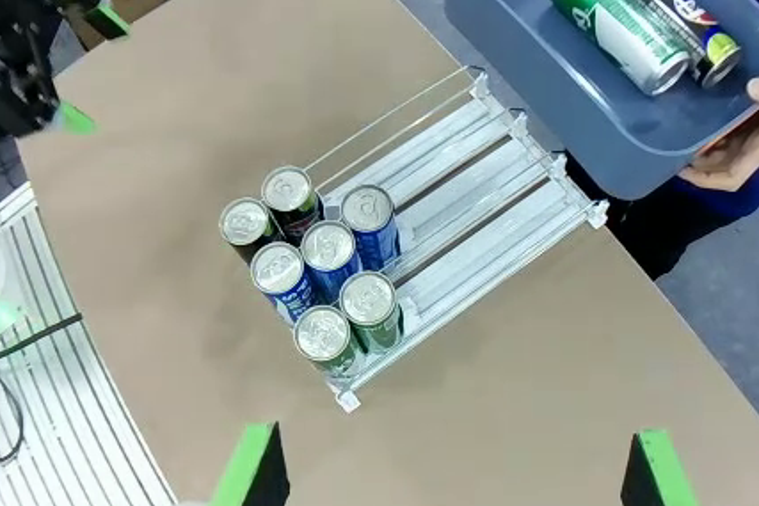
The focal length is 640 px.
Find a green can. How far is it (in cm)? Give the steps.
Position in the image: (368, 300)
Opposite edges: (350, 322), (396, 299)
Apparent size = √((396 - 350)² + (322 - 299)²) = 51 px
Real size ≈ 4.7 cm
Distance = focal length · real size / apparent size = 640 · 4.7 / 51 = 59.0 cm
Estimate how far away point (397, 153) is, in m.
0.786
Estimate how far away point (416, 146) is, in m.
0.788
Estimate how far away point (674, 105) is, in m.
0.544
